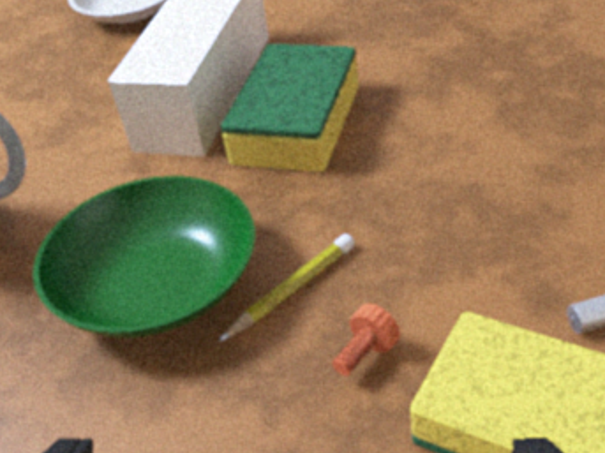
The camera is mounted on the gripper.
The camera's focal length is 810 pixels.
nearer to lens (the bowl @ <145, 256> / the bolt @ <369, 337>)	the bolt
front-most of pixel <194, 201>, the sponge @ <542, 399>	the sponge @ <542, 399>
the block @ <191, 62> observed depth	51.0 cm
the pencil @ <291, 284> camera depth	42.1 cm
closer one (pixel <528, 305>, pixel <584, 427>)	pixel <584, 427>
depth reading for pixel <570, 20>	59.7 cm
